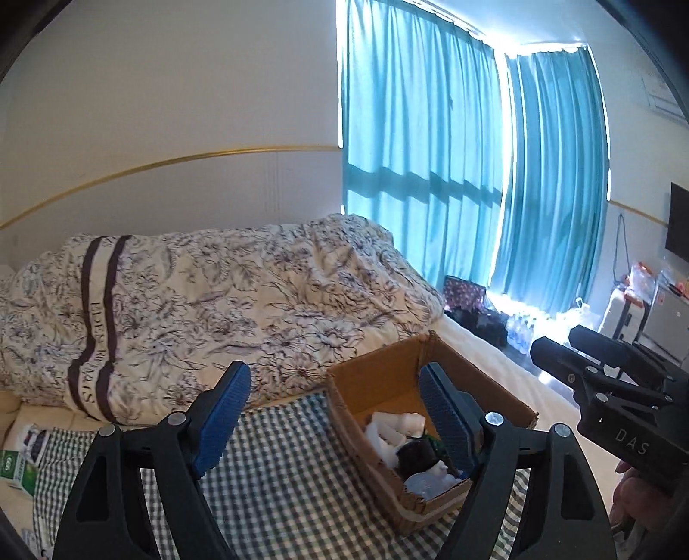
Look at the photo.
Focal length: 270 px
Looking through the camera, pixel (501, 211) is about 189.7 centimetres away.
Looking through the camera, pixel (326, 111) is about 108.0 centimetres away.
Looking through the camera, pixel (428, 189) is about 153.7 centimetres away.
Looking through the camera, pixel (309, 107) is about 104.3 centimetres away.
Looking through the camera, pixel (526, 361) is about 144.2 centimetres away.
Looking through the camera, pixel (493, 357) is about 61.0 centimetres away.
